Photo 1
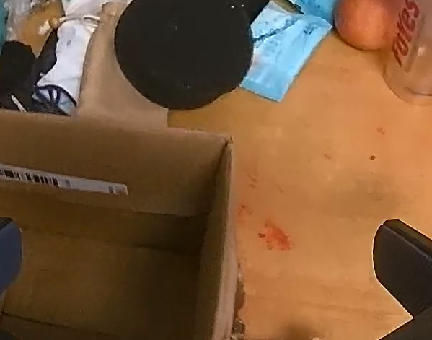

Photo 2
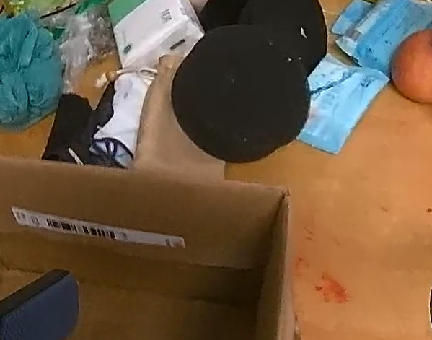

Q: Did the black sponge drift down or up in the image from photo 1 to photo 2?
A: down
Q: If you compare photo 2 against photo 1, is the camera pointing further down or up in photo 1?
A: down
